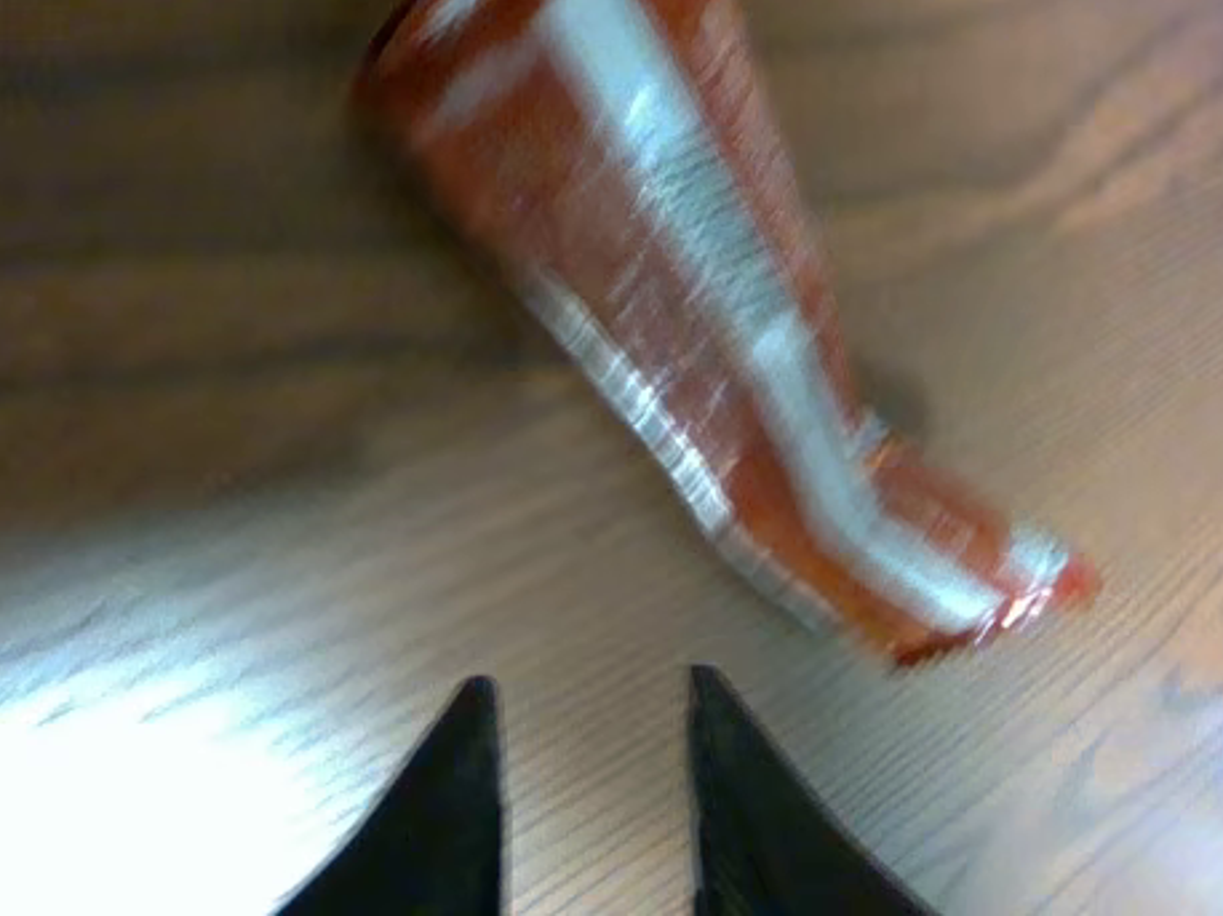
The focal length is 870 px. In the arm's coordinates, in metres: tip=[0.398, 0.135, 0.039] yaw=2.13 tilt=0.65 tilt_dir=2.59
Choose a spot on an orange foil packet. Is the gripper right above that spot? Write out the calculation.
Orange foil packet: at (639, 172)
Where the gripper would land: (399, 615)
Gap right in the picture ≈ 0.037 m
Gap up in the picture ≈ 0.069 m
Picture right, in the arm's axes = (cos(yaw), sin(yaw)) = (cos(2.13), sin(2.13)) = (-0.531, 0.848)
Picture up, in the arm's axes = (-sin(yaw), cos(yaw)) = (-0.848, -0.531)
Move = gap right × picture right + gap up × picture up = 0.037 × (-0.531, 0.848) + 0.069 × (-0.848, -0.531) = (-0.078, -0.005) m
New position = tip + move = (0.398, 0.135) + (-0.078, -0.005) = (0.320, 0.130) m
Distance to move = √((-0.078)² + (-0.005)²) = 0.078 m
Lined up (within 0.02 m)? 0.078 ≥ 0.02, so no
